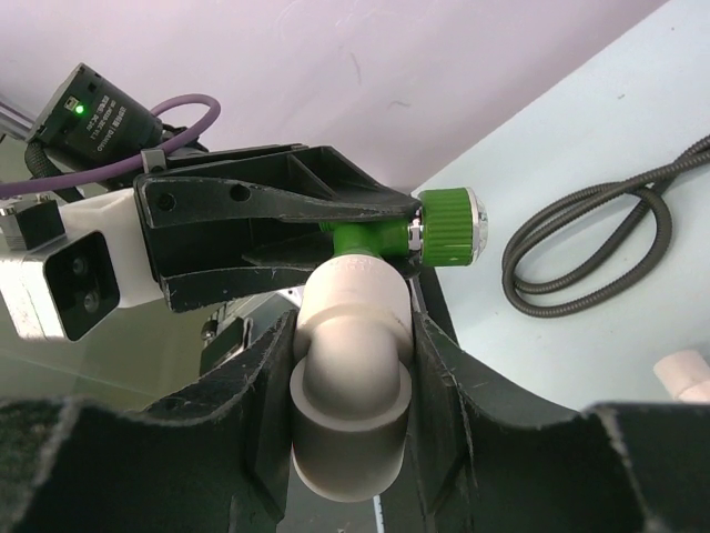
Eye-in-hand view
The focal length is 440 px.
depth gap the surface at [425, 68] vs the surface at [513, 360]:
6.5 inches
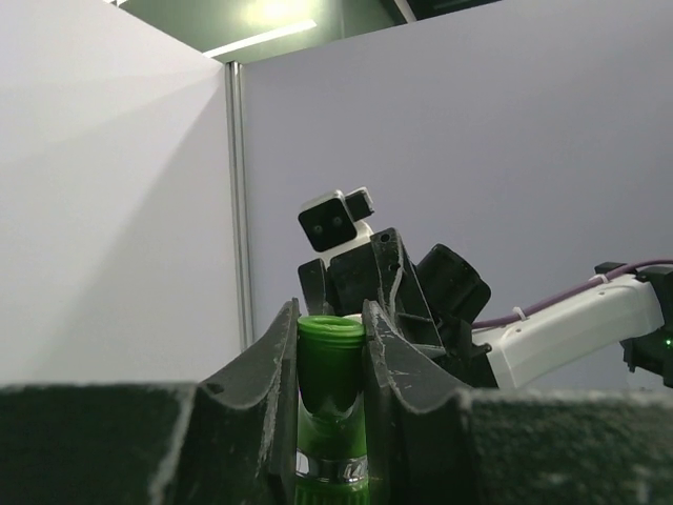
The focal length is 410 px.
depth gap the surface at [488, 205] vs the surface at [1, 270]:
8.9 inches
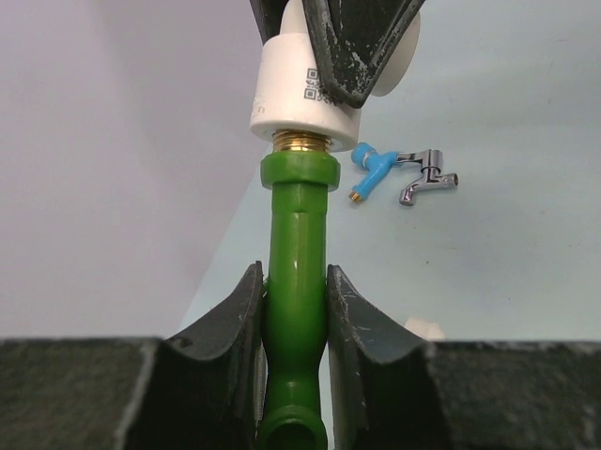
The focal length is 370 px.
depth gap the surface at [80, 65] vs the surface at [296, 187]:
17.3 inches
